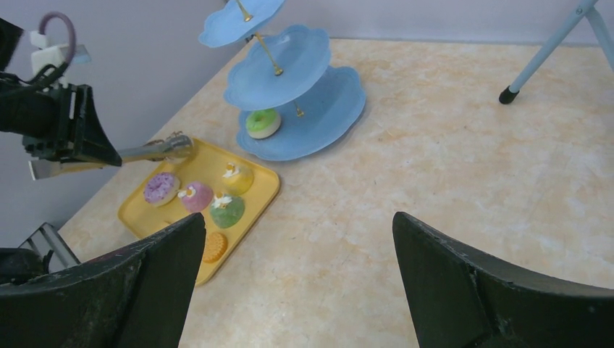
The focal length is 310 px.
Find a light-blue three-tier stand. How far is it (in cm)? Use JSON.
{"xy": [284, 79], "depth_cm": 52.0}
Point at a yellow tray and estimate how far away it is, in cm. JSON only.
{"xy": [143, 217], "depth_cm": 59.3}
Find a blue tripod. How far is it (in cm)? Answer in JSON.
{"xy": [527, 72], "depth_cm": 40.6}
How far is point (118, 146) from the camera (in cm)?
77.8
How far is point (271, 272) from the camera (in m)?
0.429
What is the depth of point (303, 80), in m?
0.491
